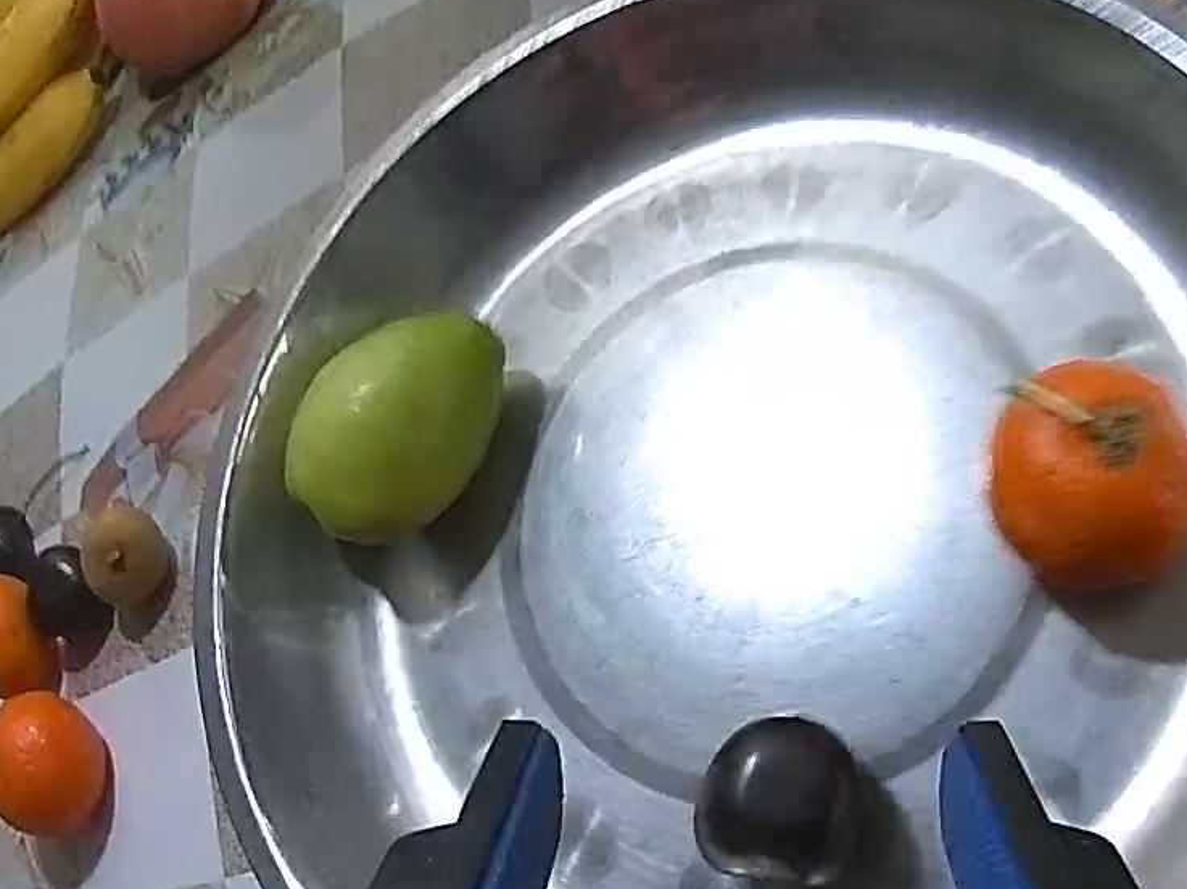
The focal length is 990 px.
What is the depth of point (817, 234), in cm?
20.5
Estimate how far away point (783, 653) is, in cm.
18.0
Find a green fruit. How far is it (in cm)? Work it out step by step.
Pixel: (393, 429)
Opposite edges: (312, 512), (488, 328)
Apparent size = √((488 − 312)² + (512 − 328)²) = 255 px
True size ≈ 5.2 cm
Depth = focal length × true size / apparent size = 990 × 5.2 / 255 = 20.2 cm
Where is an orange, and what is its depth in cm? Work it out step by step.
Pixel: (1091, 451)
Opposite edges: (1096, 361), (1096, 588)
Apparent size = 588 − 361 = 227 px
True size ≈ 3.5 cm
Depth = focal length × true size / apparent size = 990 × 3.5 / 227 = 15.3 cm
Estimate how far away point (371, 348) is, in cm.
19.2
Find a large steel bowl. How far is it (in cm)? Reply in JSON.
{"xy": [769, 211], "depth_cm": 21.0}
